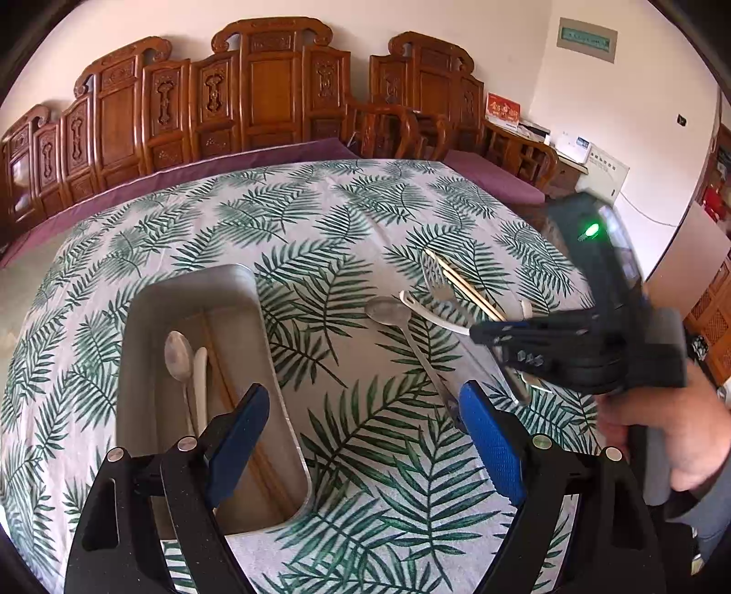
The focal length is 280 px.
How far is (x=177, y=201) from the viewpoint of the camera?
1.356ft

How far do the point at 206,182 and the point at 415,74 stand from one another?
120.0 cm

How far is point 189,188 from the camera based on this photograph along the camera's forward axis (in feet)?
1.473

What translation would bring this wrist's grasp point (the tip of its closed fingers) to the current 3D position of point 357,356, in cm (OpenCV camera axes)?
(-0.6, 0.5, 11.4)

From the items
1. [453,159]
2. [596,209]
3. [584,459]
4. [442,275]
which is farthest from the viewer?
[453,159]

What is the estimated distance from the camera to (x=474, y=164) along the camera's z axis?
1.083 metres

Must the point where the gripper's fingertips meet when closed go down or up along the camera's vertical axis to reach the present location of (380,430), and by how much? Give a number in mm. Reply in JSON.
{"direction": "down", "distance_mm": 56}

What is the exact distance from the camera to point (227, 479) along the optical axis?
0.070m

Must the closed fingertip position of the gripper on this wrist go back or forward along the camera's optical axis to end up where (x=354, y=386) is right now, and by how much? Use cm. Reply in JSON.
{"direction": "forward", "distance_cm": 9.4}

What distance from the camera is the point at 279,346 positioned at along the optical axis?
0.241 meters

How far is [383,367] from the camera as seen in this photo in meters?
0.240

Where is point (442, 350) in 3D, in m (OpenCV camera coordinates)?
(0.074, 0.037, 0.260)

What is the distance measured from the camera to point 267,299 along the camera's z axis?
0.277 m

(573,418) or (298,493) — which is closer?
(298,493)

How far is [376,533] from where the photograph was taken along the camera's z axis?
0.480 ft

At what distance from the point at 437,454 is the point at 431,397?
0.051 metres

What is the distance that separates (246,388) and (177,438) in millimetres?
75

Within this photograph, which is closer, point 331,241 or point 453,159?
point 331,241

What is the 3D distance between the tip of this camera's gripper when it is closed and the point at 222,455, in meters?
0.075

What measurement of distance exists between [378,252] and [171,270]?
269 millimetres

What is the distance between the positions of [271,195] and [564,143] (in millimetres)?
1841

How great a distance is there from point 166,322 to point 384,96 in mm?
1343

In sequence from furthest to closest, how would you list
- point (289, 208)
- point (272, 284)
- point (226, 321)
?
point (289, 208), point (272, 284), point (226, 321)

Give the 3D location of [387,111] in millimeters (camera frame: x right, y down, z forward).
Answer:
(70, -635, 728)

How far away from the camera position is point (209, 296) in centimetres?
23.7

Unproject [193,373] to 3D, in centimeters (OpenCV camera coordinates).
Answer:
(-14.7, 5.3, 20.4)

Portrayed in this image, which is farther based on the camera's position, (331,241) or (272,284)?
(331,241)
